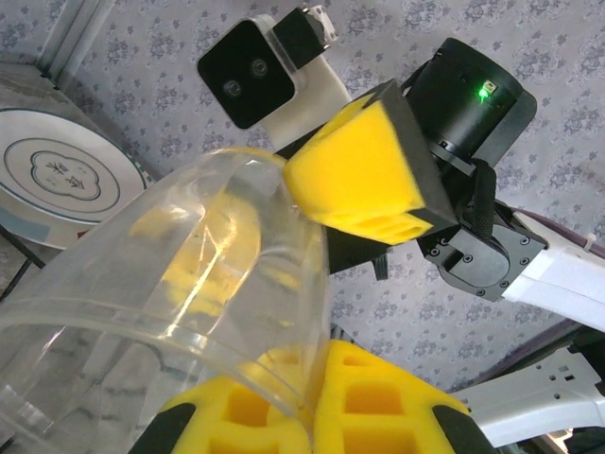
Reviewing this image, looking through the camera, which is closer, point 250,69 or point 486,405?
point 250,69

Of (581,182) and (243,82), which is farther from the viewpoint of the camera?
(581,182)

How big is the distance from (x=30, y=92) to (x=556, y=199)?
86.4cm

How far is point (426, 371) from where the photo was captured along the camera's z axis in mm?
771

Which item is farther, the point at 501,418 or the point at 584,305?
the point at 501,418

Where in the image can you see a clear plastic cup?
(190, 274)

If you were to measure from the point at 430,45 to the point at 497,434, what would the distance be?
531mm

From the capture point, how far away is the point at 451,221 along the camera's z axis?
12.9cm

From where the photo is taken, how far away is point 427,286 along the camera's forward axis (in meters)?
0.705

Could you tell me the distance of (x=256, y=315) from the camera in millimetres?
65

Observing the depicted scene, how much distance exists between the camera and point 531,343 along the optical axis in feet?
2.323

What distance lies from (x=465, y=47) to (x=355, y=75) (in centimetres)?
42.7

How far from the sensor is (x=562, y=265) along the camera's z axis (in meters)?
0.272

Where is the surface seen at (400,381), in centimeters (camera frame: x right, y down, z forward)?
(1.8, 2.9, 7.0)

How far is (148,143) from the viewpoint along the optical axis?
0.710 m

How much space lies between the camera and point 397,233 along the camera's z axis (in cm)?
12.8

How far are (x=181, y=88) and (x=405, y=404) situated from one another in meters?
0.704

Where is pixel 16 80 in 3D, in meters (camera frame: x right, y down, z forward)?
(-0.451, -0.228, 0.570)
